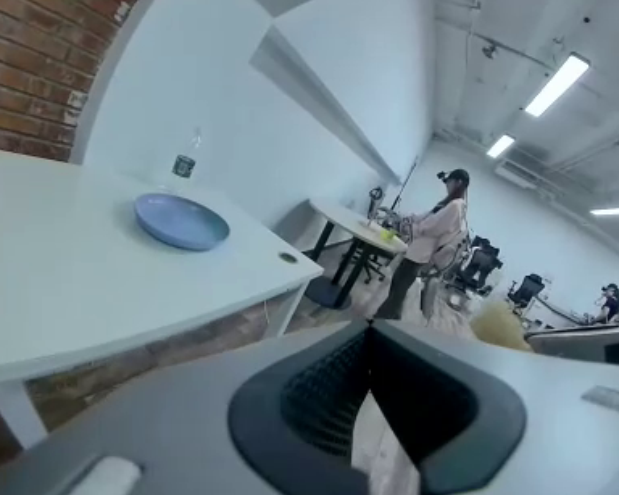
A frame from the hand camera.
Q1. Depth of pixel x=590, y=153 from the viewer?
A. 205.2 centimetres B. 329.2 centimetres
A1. A.

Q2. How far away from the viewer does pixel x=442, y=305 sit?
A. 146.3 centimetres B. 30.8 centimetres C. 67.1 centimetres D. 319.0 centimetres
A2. D.

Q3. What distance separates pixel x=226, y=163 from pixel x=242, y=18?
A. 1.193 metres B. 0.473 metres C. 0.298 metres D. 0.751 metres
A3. D.

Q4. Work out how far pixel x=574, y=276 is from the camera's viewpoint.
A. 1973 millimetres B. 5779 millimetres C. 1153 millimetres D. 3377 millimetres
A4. D.

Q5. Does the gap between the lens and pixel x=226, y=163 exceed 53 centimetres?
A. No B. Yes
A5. B.

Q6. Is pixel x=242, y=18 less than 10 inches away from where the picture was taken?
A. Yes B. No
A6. B.

